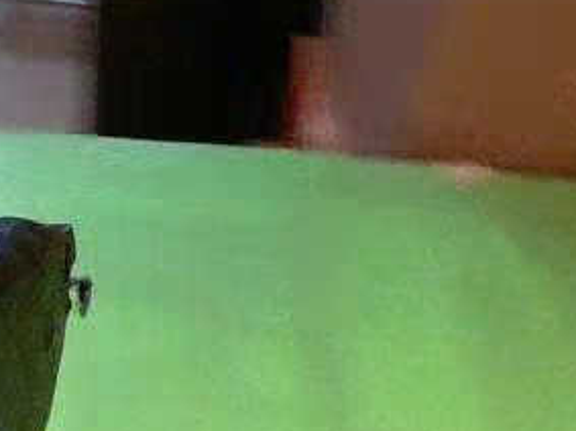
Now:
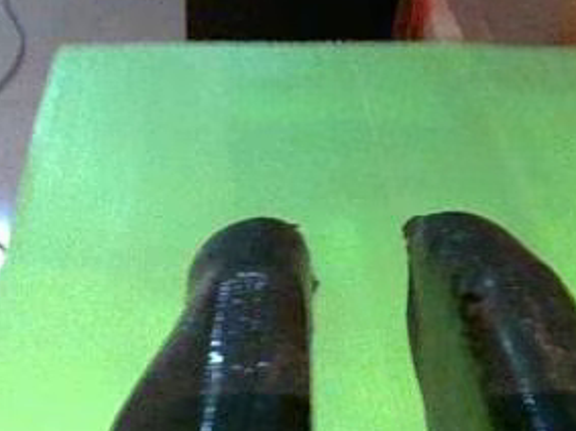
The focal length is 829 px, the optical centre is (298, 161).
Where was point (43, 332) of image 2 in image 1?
out of view
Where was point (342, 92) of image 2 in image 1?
[189, 191]
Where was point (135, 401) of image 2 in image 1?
on the gripper
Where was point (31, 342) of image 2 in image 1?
out of view
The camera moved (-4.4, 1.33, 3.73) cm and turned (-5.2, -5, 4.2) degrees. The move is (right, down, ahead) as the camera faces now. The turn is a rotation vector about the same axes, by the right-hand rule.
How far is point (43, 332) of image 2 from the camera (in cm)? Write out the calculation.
Match in image 1: out of view, so can't triangulate
Depth ≈ 29.7 cm
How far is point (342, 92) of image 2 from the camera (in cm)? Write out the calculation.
Match in image 1: (189, 191)
Lens distortion: small
With the camera's turn undone = (189, 191) rotated by (5.2, 5, -4.2) degrees = (262, 121)
Parallax in x = 262 - 342 = -80 px
Pixels from centre = 262 - 298 = -36 px
Depth = (focal length × move right - pixels from centre × move ahead) / parallax = (829 × (-4.4) - (-36) × 3.73) / (-80) = (-3647.6 - (-134.28)) / (-80) = -3513.32 / (-80) = 43.9 cm
